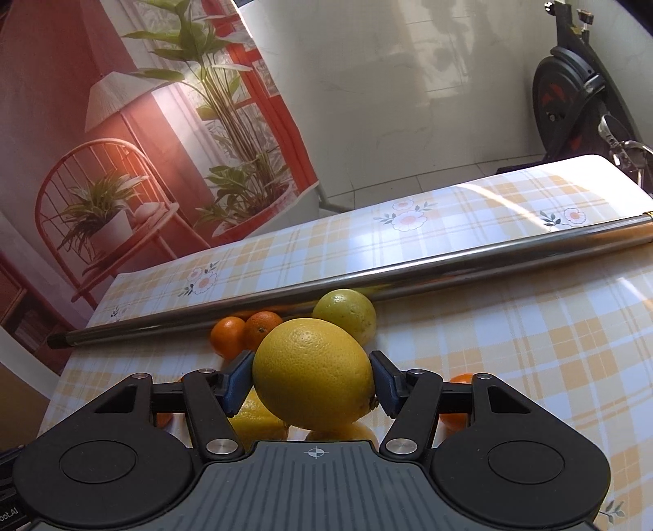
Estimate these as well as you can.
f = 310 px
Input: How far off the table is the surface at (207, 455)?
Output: 14.5 cm
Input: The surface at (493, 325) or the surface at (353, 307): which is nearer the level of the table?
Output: the surface at (493, 325)
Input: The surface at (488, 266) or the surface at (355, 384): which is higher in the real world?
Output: the surface at (355, 384)
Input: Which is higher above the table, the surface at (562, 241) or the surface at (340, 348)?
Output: the surface at (340, 348)
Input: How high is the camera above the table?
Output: 19.6 cm
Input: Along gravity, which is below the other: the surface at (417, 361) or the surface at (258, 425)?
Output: the surface at (417, 361)
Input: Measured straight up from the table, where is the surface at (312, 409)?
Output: 9.2 cm
